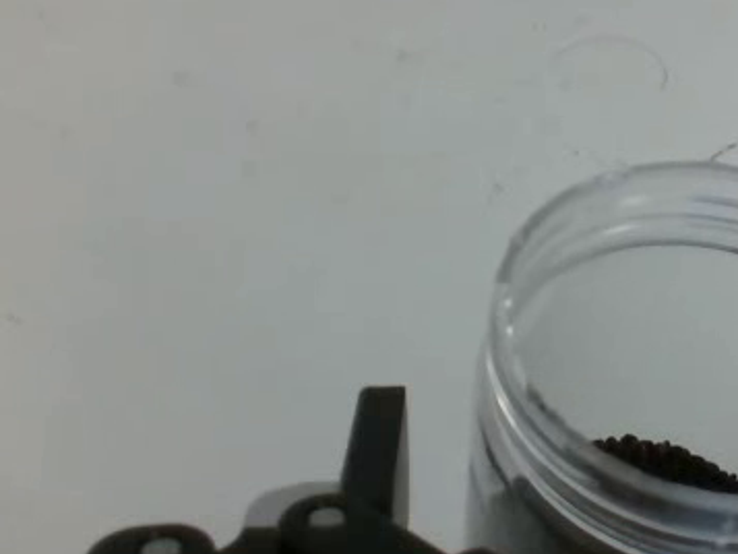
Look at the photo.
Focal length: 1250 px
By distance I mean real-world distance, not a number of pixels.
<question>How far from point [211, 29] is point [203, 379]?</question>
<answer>177 mm</answer>
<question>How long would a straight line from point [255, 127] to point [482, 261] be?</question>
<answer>105 mm</answer>
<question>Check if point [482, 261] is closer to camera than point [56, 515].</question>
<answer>No</answer>
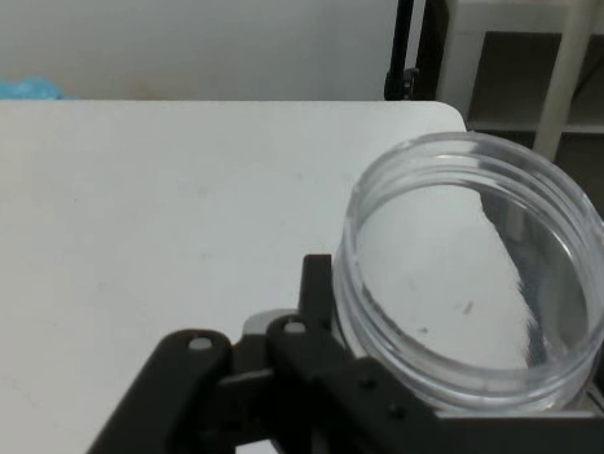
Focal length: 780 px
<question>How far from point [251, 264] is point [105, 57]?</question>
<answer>675 mm</answer>
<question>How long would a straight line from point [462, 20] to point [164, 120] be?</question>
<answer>594 mm</answer>
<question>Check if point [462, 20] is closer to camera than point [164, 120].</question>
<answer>No</answer>
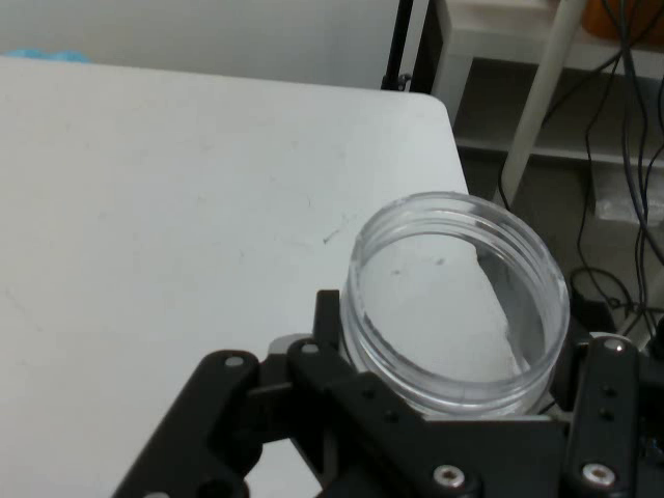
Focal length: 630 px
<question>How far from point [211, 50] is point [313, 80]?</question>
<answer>192 mm</answer>
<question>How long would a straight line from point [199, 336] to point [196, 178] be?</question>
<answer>190 mm</answer>
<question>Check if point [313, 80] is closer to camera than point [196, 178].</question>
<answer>No</answer>
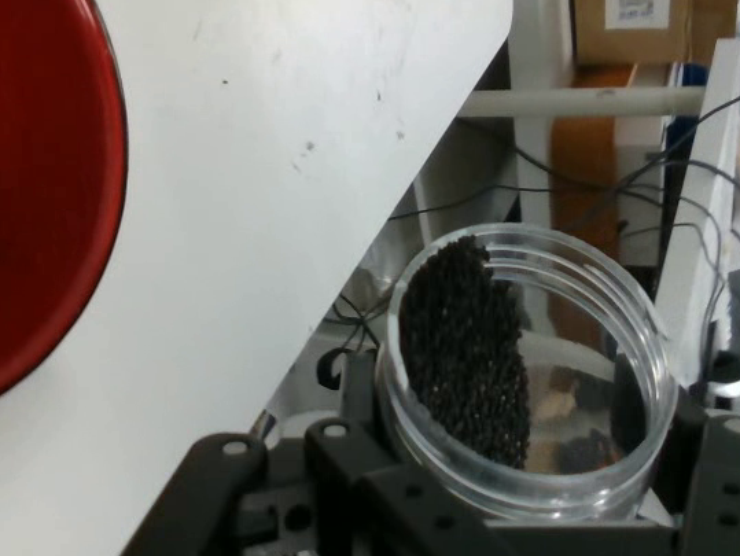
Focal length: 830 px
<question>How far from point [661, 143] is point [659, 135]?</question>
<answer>13 mm</answer>
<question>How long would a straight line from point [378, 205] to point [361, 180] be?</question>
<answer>34 mm</answer>
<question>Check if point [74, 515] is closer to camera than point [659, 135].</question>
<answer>Yes</answer>
